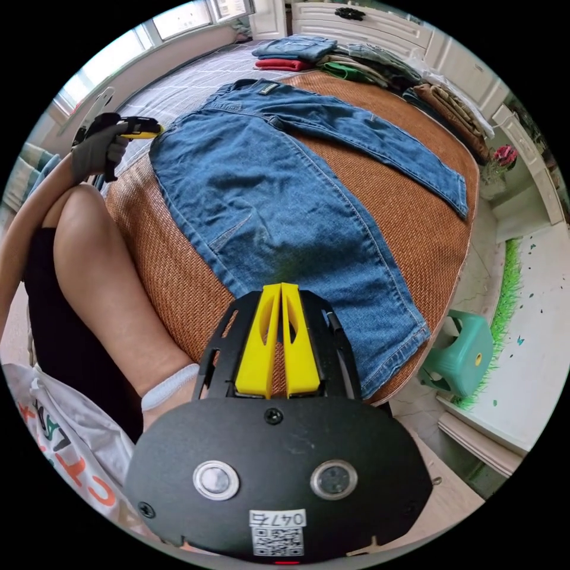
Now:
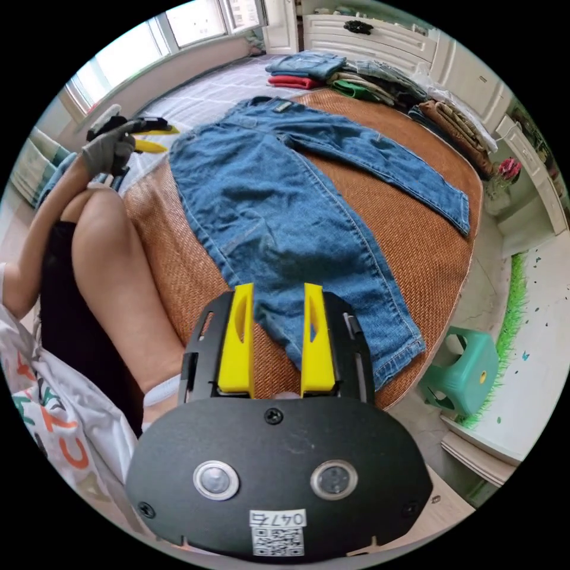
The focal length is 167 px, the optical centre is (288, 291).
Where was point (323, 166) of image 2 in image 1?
[316, 147]
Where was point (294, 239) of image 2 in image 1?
[290, 229]
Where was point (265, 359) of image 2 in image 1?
hidden
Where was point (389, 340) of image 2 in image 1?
[395, 331]
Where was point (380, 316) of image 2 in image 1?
[384, 306]
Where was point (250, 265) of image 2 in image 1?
[244, 261]
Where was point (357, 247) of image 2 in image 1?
[358, 235]
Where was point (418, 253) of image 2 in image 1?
[417, 235]
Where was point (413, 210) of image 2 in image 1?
[412, 193]
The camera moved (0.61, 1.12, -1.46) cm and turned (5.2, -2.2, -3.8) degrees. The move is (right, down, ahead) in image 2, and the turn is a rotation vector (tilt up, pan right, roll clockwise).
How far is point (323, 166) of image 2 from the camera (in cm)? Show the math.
Match in image 1: (316, 147)
Lens distortion: too large to triangulate
Estimated depth ≈ 25.3 cm
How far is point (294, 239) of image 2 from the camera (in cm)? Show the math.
Match in image 1: (290, 229)
Lens distortion: small
Without the rotation = (290, 229) rotated by (-5.2, 2.2, 3.8) degrees = (300, 246)
Disparity in y = 246 − 239 = 7 px, too small to triangulate
Estimated depth ≈ 20.9 cm
